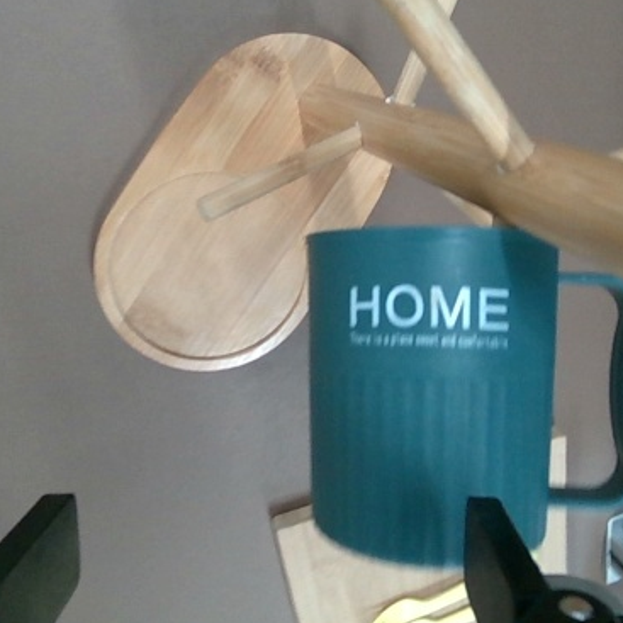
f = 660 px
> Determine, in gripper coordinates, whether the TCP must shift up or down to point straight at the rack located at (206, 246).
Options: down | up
up
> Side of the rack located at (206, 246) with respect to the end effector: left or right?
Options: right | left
left
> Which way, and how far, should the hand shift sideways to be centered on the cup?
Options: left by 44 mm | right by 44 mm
right by 44 mm
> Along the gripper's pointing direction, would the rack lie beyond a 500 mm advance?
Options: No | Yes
No
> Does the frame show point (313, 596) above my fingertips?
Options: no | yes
no
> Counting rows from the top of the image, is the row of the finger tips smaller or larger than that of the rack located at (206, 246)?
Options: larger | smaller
larger
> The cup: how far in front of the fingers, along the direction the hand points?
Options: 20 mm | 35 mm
20 mm
